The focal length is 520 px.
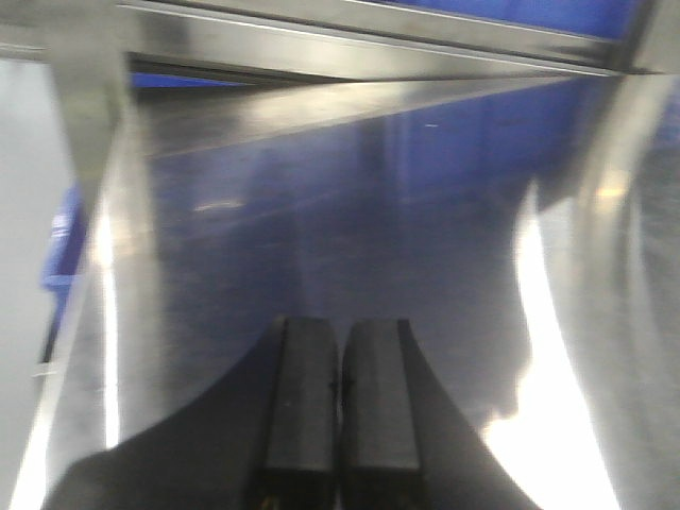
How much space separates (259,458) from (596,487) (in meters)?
0.192

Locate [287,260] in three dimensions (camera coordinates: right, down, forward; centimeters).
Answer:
(-2.4, 1.6, 31.6)

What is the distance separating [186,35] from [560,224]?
34.5cm

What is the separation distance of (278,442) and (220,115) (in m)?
0.420

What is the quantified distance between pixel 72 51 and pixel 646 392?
1.516 ft

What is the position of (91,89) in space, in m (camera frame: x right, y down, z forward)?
(-0.204, -0.125, 0.459)

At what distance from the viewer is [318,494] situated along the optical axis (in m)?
0.073

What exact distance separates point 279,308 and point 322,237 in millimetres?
72

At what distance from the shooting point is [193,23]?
1.510 ft

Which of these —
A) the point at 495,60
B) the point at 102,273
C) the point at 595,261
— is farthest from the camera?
the point at 495,60

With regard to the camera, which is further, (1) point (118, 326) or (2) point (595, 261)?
(2) point (595, 261)

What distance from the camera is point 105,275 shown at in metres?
0.280

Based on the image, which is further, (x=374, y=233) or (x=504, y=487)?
(x=374, y=233)

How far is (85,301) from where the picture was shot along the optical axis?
257mm

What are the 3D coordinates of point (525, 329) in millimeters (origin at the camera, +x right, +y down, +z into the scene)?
(103, 50, 277)

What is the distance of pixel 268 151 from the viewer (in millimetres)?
421

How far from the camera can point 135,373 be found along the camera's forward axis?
9.03 inches

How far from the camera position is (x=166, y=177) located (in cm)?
37.8

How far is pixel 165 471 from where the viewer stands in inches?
2.45

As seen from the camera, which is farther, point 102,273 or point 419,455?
point 102,273

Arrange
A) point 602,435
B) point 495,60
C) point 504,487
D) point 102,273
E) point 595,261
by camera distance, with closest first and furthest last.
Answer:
point 504,487 < point 602,435 < point 102,273 < point 595,261 < point 495,60

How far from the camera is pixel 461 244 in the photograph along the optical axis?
338 mm

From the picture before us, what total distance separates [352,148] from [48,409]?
299 mm
